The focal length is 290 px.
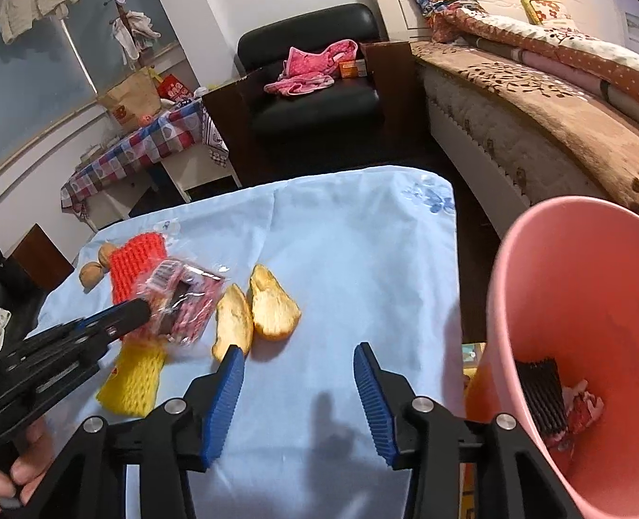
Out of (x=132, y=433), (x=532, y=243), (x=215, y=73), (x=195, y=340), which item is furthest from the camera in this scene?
(x=215, y=73)

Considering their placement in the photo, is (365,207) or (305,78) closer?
(365,207)

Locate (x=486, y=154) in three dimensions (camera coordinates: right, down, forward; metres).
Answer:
(0.436, -0.279, 0.628)

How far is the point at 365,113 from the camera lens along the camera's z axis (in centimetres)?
106.5

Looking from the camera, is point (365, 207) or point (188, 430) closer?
point (188, 430)

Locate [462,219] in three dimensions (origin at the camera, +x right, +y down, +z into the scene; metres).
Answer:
(0.485, -0.142, 0.894)

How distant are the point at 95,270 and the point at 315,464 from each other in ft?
1.166

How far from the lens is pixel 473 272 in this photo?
0.745 m

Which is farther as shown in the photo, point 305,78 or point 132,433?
point 305,78

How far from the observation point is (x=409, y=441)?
0.063 metres

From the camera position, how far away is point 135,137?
1.181 m

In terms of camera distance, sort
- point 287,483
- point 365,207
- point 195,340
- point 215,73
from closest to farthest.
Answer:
point 287,483
point 195,340
point 365,207
point 215,73

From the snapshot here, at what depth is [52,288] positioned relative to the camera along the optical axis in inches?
29.86

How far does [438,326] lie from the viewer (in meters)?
0.157

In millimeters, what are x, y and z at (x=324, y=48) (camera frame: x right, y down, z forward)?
(46, -1135, 1251)

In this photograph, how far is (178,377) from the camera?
7.12 inches

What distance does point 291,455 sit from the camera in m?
0.127

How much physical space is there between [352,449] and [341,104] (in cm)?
119.1

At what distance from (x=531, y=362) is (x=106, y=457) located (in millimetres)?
378

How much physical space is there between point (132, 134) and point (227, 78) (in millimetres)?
696

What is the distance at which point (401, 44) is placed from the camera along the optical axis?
33.81 inches

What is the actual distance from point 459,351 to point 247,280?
0.550ft

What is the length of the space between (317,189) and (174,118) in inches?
49.61
